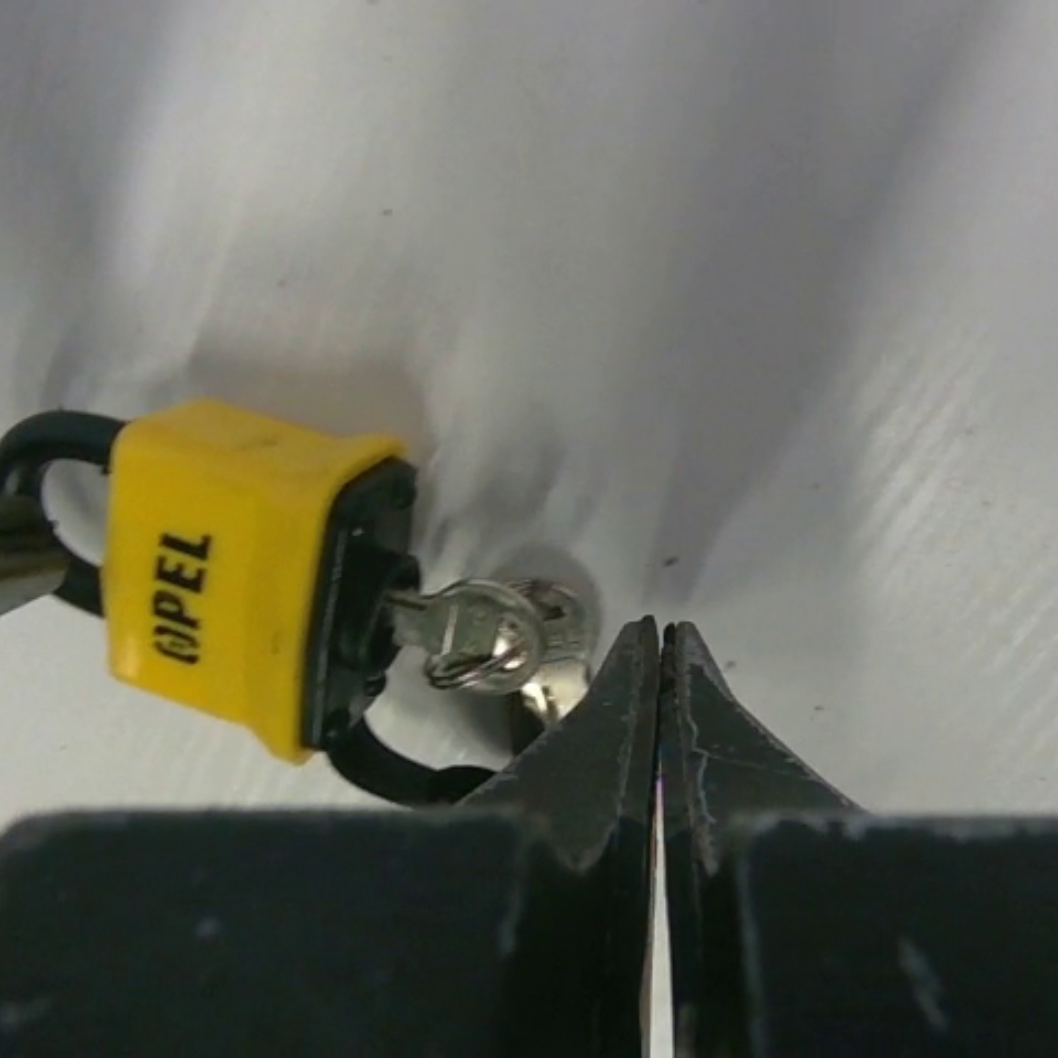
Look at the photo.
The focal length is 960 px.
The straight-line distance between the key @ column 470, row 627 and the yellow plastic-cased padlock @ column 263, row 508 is 3.5cm.
